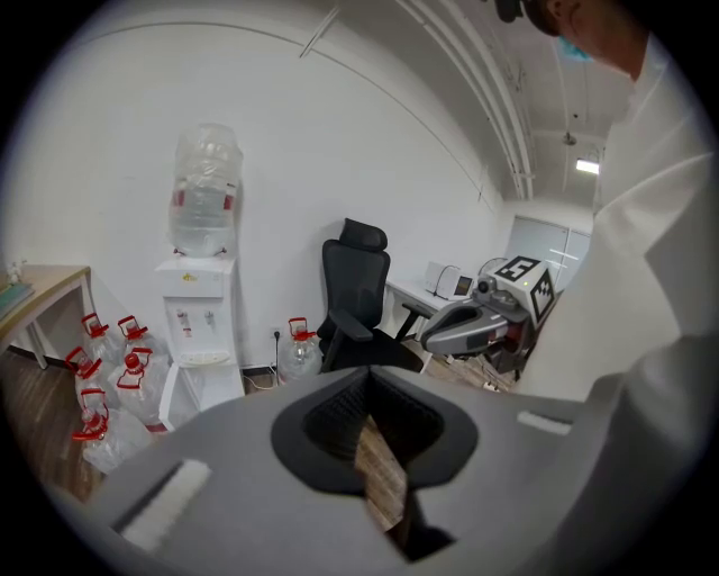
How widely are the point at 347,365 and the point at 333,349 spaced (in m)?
0.164

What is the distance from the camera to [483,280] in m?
0.213

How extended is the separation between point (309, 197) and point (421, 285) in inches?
46.45

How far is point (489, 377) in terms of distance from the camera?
5.053 feet

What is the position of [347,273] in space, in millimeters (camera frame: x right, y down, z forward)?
(-89, -78, 1035)

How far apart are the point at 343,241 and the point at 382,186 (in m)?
0.525

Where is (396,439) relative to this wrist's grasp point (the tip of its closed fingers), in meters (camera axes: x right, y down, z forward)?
(0.012, 0.038, -0.030)

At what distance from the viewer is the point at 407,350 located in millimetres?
1032

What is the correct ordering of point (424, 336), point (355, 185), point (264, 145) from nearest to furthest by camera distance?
point (424, 336)
point (264, 145)
point (355, 185)

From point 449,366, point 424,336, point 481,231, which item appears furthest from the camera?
point 481,231

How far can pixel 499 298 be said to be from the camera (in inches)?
7.27

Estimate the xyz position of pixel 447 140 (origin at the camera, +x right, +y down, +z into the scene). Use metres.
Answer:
(0.885, -1.519, 1.316)

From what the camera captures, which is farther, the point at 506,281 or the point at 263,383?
the point at 263,383

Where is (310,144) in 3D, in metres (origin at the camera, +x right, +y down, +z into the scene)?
(-0.287, -0.792, 0.759)

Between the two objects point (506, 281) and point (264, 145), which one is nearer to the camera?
point (506, 281)

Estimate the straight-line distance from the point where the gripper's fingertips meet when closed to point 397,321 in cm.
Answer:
167.9

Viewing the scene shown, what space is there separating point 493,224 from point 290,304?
3.439 metres

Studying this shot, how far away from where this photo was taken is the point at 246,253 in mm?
790

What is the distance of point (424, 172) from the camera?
127.2 cm

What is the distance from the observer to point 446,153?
4.452ft

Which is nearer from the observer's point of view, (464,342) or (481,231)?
(464,342)

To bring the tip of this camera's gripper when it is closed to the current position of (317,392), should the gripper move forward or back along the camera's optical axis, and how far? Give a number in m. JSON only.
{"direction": "back", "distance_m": 0.035}

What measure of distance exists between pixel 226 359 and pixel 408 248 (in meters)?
1.481

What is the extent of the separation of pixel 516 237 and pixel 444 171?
2993 millimetres

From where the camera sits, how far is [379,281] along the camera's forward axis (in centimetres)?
119.4

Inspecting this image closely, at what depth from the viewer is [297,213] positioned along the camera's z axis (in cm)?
86.7

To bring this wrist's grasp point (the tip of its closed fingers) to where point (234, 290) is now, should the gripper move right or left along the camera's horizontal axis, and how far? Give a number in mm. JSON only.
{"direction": "left", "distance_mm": 610}
